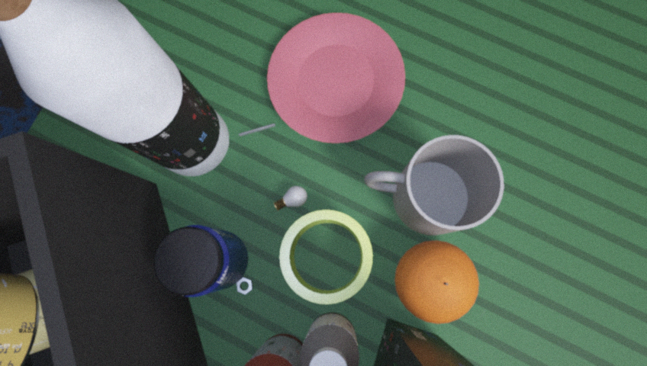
The vector from the nut near (241,289) to the bulb near (292,198) has a length of five inches.
The depth at the bulb near (292,198) is nineteen inches.
How much farther point (356,79) is than the jar near (199,261) from the camera: five inches.
In camera coordinates, the mug near (444,186) has a depth of twenty inches.
The nut near (241,289) sits nineteen inches from the camera.
The real-world distance between the jar near (199,261) and the mug near (444,186) is approximately eleven inches.
Of point (386,40) and point (7,153), the camera is closer to point (7,153).
The Euclidean distance from point (2,71) to point (386,40) measures twenty-three inches.
